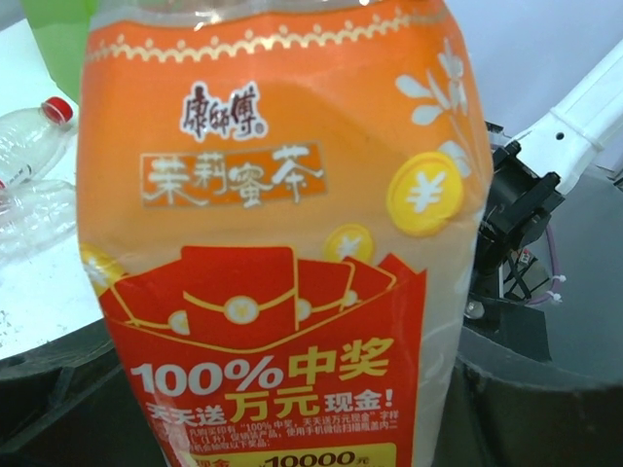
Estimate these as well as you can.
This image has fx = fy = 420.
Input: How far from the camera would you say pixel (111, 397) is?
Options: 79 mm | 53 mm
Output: 79 mm
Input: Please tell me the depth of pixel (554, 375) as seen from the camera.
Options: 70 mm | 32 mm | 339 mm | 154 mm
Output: 70 mm
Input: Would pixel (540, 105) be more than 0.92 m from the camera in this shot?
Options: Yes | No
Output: No
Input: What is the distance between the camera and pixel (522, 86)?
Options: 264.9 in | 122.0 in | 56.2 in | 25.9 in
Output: 25.9 in
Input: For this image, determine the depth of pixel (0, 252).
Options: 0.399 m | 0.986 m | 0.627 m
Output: 0.399 m
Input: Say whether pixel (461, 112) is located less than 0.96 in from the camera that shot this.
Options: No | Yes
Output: No
